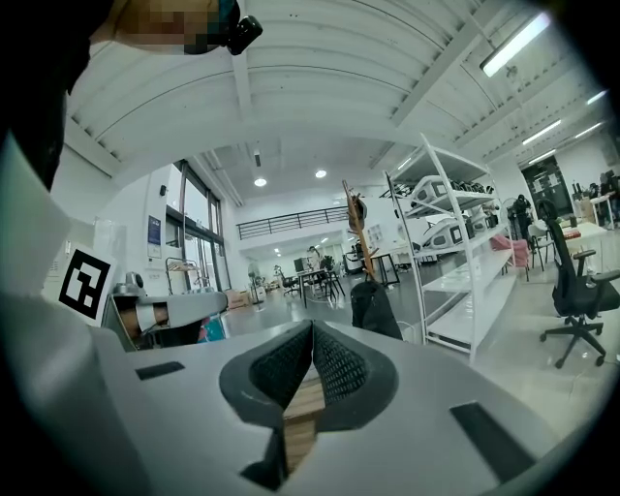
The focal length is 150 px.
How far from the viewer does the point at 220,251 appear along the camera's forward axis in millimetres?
5111

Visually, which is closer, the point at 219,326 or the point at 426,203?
the point at 426,203

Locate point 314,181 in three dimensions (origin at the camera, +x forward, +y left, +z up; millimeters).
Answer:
(6854, -110, 3335)

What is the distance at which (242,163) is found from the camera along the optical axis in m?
4.615

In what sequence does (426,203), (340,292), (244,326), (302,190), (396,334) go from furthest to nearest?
(302,190), (340,292), (244,326), (426,203), (396,334)

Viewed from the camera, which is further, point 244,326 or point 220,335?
point 244,326

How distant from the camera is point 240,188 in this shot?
5.890m

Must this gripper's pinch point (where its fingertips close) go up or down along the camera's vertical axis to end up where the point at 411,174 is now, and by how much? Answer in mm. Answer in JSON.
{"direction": "up", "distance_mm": 864}

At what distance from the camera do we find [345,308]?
253.9 cm

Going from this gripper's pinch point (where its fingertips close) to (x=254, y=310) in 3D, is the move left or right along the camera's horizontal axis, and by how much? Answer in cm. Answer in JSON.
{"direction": "left", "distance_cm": 163.7}

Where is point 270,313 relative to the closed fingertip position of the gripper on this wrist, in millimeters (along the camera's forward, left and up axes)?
(3217, 1003, -1526)

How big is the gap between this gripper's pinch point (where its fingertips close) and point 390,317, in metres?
0.844

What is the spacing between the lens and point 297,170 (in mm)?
5829

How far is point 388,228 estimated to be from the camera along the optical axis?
5.258 m

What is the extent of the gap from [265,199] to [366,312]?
709.9cm

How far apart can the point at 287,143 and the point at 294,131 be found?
12.416 feet

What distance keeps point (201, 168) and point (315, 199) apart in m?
5.040

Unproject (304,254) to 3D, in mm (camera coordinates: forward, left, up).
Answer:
(6678, 343, -255)

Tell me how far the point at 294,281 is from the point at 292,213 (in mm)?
3214

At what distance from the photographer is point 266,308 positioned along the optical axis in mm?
3861

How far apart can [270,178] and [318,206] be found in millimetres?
2588

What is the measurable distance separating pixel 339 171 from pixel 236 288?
22.658 feet

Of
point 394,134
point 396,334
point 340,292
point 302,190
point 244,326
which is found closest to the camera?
point 396,334

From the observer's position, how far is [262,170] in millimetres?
5334

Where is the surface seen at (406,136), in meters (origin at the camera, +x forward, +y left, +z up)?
(1.693, -1.461, 1.750)

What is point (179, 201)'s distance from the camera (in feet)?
9.426

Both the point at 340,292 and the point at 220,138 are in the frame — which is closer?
the point at 220,138
